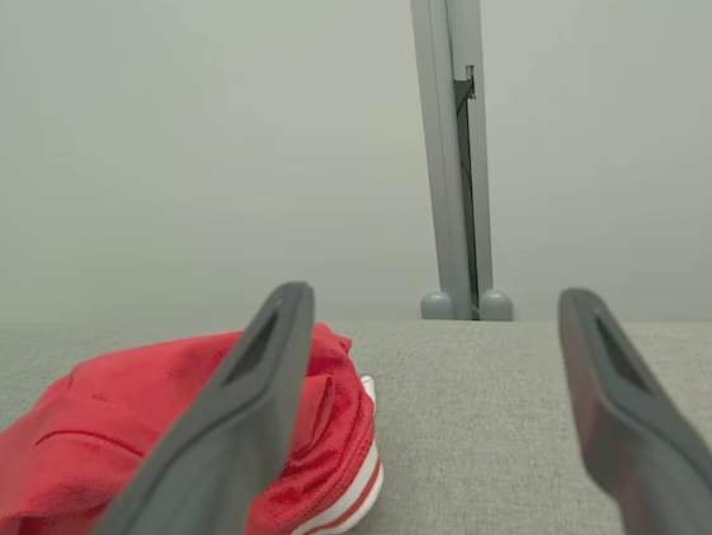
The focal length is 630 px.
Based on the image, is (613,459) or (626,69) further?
(626,69)

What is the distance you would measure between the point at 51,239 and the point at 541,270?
633mm

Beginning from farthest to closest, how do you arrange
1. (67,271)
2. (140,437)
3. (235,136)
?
(67,271) > (235,136) > (140,437)

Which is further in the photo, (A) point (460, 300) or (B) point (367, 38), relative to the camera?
(A) point (460, 300)

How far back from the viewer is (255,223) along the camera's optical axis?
0.767m

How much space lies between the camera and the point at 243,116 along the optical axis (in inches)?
28.02

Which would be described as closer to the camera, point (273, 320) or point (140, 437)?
point (273, 320)

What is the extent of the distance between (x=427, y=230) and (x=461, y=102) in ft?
0.483

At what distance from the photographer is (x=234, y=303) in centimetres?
82.7

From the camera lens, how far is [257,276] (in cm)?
79.8

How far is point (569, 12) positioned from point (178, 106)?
43.4cm

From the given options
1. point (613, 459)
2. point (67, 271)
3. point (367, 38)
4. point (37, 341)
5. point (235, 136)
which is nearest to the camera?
point (613, 459)

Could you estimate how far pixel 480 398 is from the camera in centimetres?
33.9

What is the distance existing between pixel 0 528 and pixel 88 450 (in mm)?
31

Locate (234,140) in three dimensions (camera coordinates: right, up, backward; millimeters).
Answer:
(-136, 144, -727)

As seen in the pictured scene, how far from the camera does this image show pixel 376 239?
2.393 feet

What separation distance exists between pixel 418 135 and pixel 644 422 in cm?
61.2

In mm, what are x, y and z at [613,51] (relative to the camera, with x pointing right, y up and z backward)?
(247, 209, -571)

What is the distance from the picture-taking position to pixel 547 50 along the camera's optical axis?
1.934ft

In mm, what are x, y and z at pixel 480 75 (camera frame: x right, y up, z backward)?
(125, 195, -621)

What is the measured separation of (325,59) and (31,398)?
16.60 inches

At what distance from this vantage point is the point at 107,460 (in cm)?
18.7

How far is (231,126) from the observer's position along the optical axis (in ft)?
2.366
